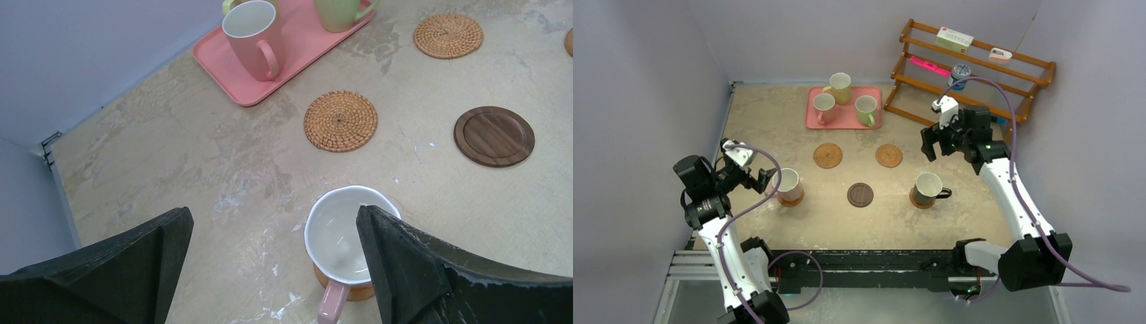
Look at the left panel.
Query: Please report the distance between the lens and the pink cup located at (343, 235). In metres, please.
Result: I'd estimate 0.285 m.
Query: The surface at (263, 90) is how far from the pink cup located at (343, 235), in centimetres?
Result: 29.7 cm
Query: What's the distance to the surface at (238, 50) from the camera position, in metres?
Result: It's about 0.435 m away.
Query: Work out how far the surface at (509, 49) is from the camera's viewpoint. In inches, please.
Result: 16.8 in, roughly.
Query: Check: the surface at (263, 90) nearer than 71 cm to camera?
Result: yes
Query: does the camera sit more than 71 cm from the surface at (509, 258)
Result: no
